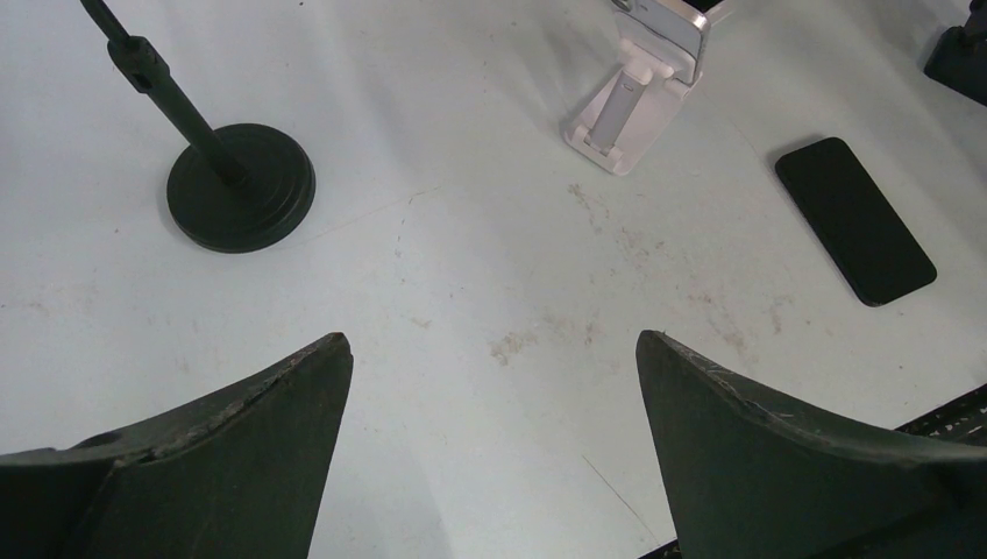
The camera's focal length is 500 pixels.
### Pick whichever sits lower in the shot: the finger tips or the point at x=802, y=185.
the finger tips

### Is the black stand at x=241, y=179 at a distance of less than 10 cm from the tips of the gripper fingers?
no

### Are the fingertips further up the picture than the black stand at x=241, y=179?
no

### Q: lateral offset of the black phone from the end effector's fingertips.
31.7 cm right

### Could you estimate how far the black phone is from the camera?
41.0 cm

